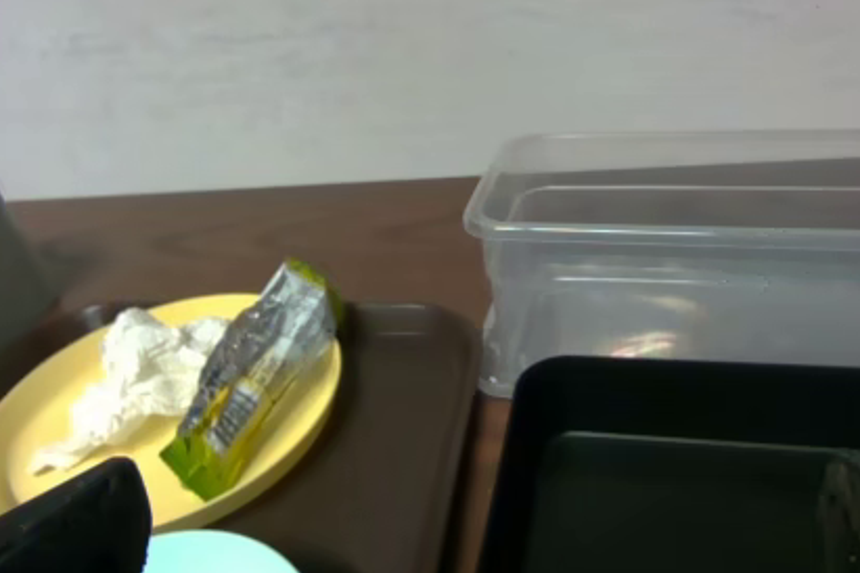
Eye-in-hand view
direction to move the wrapper to reach the plate at pixel x=34, y=459, left or right: left
Since the black tray at pixel x=704, y=500 won't move, the plate at pixel x=34, y=459 must go to the right in the image to meet it.
The way the black tray at pixel x=704, y=500 must go, vertically in the frame, to land at the wrapper is up.
